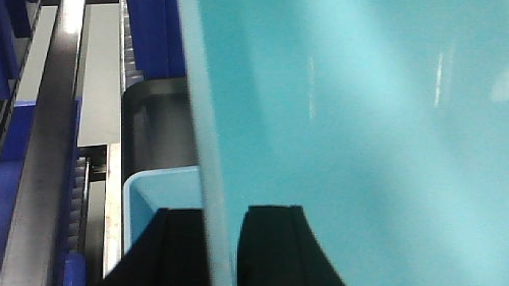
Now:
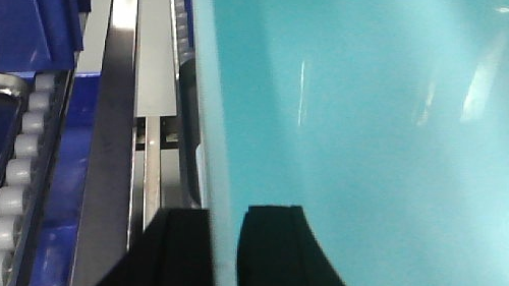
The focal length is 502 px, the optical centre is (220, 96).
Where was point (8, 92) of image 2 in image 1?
out of view
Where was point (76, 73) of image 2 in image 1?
[15, 103]
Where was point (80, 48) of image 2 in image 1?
[17, 75]
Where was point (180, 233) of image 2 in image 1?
on the gripper
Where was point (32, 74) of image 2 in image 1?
out of view
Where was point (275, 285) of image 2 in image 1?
on the gripper
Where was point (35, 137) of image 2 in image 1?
out of view
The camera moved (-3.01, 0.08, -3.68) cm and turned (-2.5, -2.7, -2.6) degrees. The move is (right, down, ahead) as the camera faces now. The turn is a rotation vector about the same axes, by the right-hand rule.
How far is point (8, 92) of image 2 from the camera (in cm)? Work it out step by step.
Same point in image 1: out of view, so can't triangulate
Estimated depth ≈ 59.7 cm
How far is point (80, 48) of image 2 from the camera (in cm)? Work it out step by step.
Same point in image 1: (17, 75)
Lens distortion: small
Corrected for the turn = (17, 75) rotated by (2.5, 2.7, 2.6) degrees = (45, 45)
Parallax in x = 45 − 80 = -35 px
Pixels from centre = 45 − 220 = -175 px
Depth = (focal length × move right − pixels from centre × move ahead) / parallax = (502 × (-3.01) − (-175) × (-3.68)) / (-35) = (-1511.02 − 644) / (-35) = -2155.02 / (-35) = 61.6 cm
